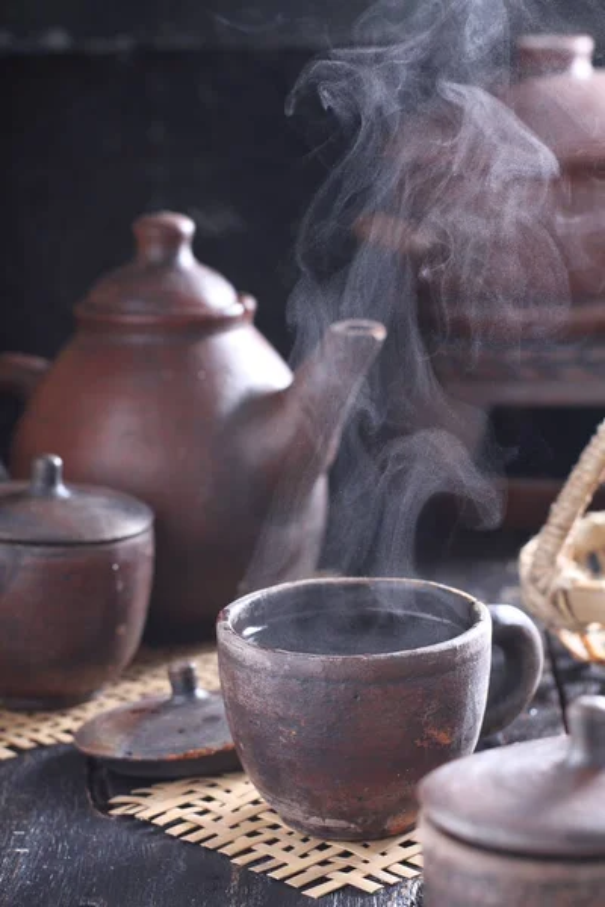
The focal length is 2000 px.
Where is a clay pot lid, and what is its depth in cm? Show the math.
Location: (165, 281)
Endpoints: (99, 280), (253, 300)
Size in the image = √((253 − 99)² + (300 − 280)²) = 155 px
Real size ≈ 7.3 cm
Depth = focal length × real size ÷ size in the image = 2000 × 7.3 ÷ 155 = 94.2 cm
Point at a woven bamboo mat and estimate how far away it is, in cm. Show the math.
Location: (266, 836)
Endpoints: (115, 797), (415, 876)
Size in the image = √((415 − 115)² + (876 − 797)²) = 310 px
Real size ≈ 10.9 cm
Depth = focal length × real size ÷ size in the image = 2000 × 10.9 ÷ 310 = 70.3 cm
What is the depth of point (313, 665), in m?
0.658
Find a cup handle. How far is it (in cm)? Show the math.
Location: (513, 668)
Endpoints: (502, 729), (519, 609)
Size in the image = √((519 − 502)² + (729 − 609)²) = 121 px
Real size ≈ 4.4 cm
Depth = focal length × real size ÷ size in the image = 2000 × 4.4 ÷ 121 = 72.7 cm
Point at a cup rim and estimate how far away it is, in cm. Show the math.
Location: (353, 658)
Endpoints: (217, 619), (489, 619)
Size in the image = 489 − 217 = 272 px
Real size ≈ 9.4 cm
Depth = focal length × real size ÷ size in the image = 2000 × 9.4 ÷ 272 = 69.1 cm
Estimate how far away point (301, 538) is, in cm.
94.0
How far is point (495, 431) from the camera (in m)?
1.210
